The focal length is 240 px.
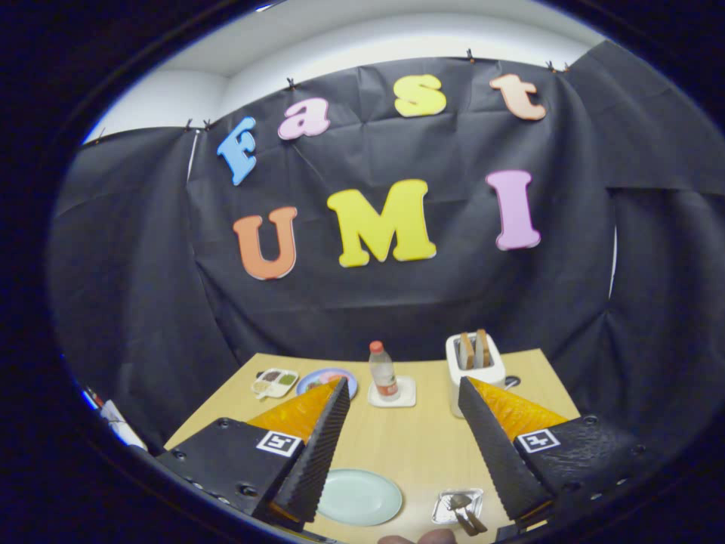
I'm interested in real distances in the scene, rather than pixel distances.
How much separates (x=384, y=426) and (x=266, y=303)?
713 mm

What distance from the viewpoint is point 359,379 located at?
69.5cm

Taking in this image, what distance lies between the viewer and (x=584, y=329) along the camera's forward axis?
1.978 ft

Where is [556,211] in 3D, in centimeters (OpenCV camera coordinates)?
(61.9, -23.6, 58.1)

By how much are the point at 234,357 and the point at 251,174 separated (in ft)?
3.197

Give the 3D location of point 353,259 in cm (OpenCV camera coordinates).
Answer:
(-3.1, -4.9, 84.5)

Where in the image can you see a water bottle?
(383,371)

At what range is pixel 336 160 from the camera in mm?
790

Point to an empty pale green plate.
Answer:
(359, 496)

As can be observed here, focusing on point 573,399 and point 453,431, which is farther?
point 573,399

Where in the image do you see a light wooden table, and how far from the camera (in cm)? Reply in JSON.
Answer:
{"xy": [412, 445], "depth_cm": 39.5}

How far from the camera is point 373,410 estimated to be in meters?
0.544

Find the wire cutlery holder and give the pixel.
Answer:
(459, 505)

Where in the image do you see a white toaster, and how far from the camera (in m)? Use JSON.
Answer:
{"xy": [473, 363], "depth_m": 0.454}

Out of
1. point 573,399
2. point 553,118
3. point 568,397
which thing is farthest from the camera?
point 573,399

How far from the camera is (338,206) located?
0.825 m

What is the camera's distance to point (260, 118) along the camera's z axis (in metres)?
0.844

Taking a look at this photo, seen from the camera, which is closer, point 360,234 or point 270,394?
point 270,394

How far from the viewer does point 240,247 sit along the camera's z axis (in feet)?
3.151

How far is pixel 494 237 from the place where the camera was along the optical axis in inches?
26.65

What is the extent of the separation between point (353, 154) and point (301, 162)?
0.211 m

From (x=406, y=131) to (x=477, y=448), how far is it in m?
1.062
